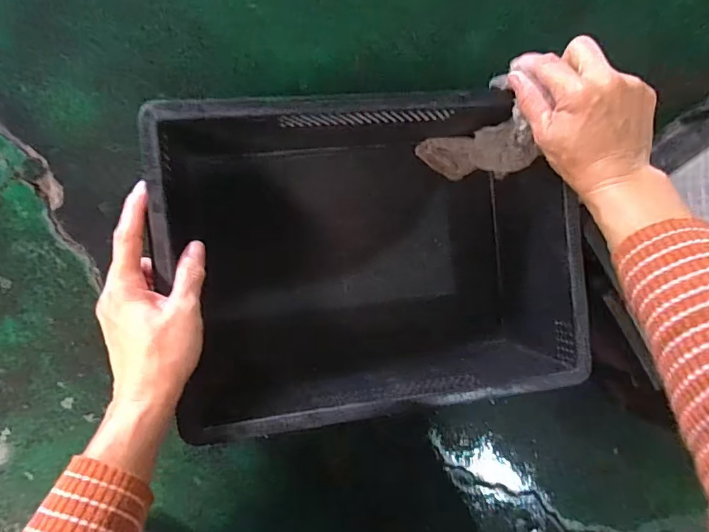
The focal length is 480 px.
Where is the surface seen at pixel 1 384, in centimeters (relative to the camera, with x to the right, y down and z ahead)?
(-31.4, 10.5, 41.7)

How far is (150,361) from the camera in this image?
0.302 m

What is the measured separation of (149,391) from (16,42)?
0.350m

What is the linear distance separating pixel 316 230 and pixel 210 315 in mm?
127

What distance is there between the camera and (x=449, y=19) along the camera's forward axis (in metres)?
0.502

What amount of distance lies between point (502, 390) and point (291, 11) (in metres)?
0.402

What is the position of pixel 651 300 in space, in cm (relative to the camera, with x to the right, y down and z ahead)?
(17.5, 2.0, 28.8)

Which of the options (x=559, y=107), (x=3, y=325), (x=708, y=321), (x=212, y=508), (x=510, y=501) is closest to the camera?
(x=708, y=321)

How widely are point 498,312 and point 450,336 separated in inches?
2.34

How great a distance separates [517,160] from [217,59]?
0.291 m

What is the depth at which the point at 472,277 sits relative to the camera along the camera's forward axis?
1.647 feet

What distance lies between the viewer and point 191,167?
42.6cm

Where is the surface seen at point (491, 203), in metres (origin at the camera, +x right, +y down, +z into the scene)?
(0.142, -0.065, 0.503)

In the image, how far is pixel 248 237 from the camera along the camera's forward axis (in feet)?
1.469

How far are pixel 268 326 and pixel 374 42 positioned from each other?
300 mm

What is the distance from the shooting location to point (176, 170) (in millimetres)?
421

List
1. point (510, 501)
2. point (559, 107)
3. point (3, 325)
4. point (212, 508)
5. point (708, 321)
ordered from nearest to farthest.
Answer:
point (708, 321) < point (559, 107) < point (3, 325) < point (212, 508) < point (510, 501)

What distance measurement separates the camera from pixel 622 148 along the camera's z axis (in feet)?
1.096

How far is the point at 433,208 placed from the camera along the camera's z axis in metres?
0.492

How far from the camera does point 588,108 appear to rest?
32.8 cm

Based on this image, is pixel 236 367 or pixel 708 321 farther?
pixel 236 367

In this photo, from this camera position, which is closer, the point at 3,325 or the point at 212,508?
the point at 3,325

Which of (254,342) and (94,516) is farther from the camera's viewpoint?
(254,342)
